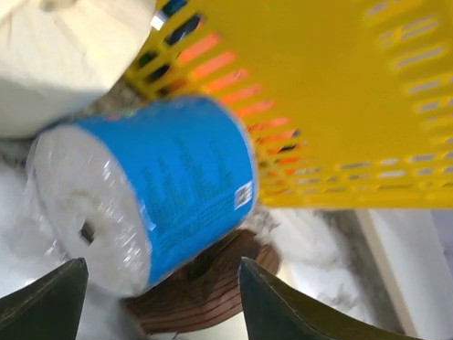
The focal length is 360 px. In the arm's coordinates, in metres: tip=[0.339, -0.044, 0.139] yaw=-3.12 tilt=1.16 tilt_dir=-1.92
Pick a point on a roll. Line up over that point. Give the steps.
Roll: at (139, 187)
Going straight down, the gripper lands at: (108, 270)
Gap right in the image ~ 0.005 m
Gap up in the image ~ 0.040 m
Image right, in the arm's axes = (cos(yaw), sin(yaw)) = (cos(-3.12), sin(-3.12)) = (-1.000, -0.022)
Image up, in the arm's axes = (-sin(yaw), cos(yaw)) = (0.022, -1.000)
Move = gap right * image right + gap up * image up = 0.005 * (-1.000, -0.022) + 0.040 * (0.022, -1.000) = (-0.004, -0.040) m
New position = tip + move = (0.339, -0.044) + (-0.004, -0.040) = (0.335, -0.084) m
Distance to move = sqrt((-0.004)**2 + (-0.040)**2) = 0.040 m
Lined up before moving (within 0.02 m)? 0.040 >= 0.02, so no
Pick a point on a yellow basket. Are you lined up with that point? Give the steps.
Yellow basket: at (345, 90)
Going straight down, the gripper lands at: (108, 270)
Gap right in the image ~ 0.112 m
Gap up in the image ~ 0.106 m
Image right, in the arm's axes = (cos(yaw), sin(yaw)) = (cos(-3.12), sin(-3.12)) = (-1.000, -0.022)
Image up, in the arm's axes = (-sin(yaw), cos(yaw)) = (0.022, -1.000)
Move = gap right * image right + gap up * image up = 0.112 * (-1.000, -0.022) + 0.106 * (0.022, -1.000) = (-0.110, -0.108) m
New position = tip + move = (0.339, -0.044) + (-0.110, -0.108) = (0.229, -0.152) m
Distance to move = sqrt((-0.110)**2 + (-0.108)**2) = 0.154 m
Lined up (within 0.02 m)? 0.154 >= 0.02, so no
